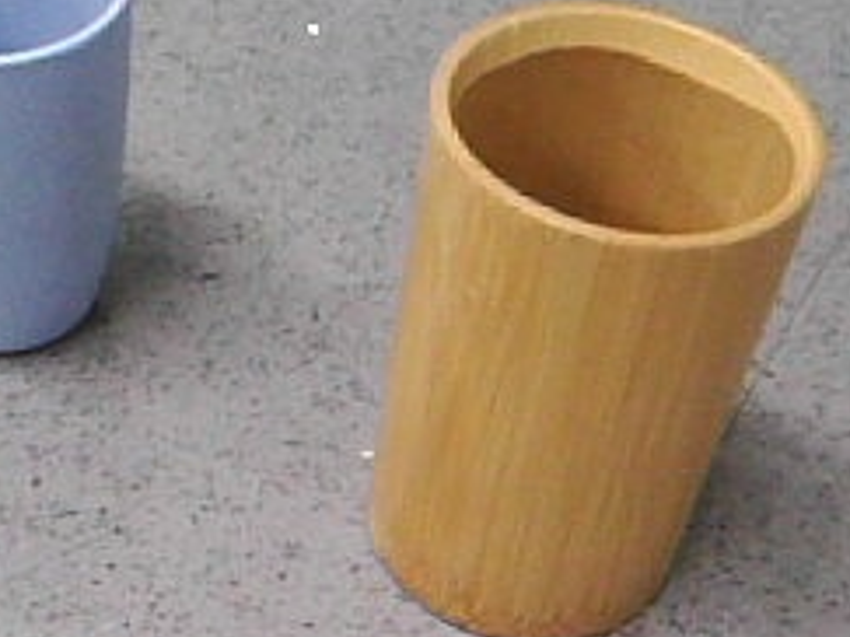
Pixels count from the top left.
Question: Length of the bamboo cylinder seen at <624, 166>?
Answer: 5.8 inches

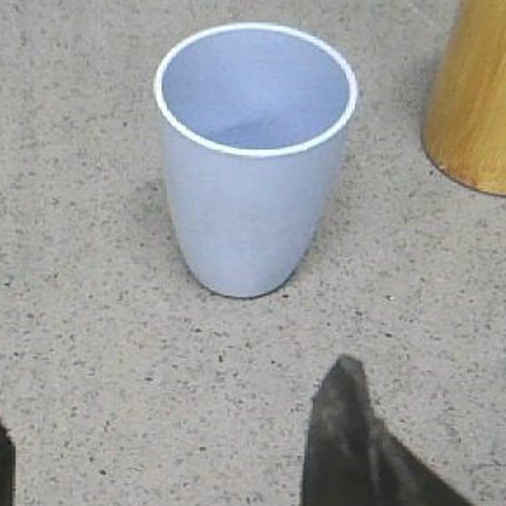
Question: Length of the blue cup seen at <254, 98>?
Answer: 4.5 inches

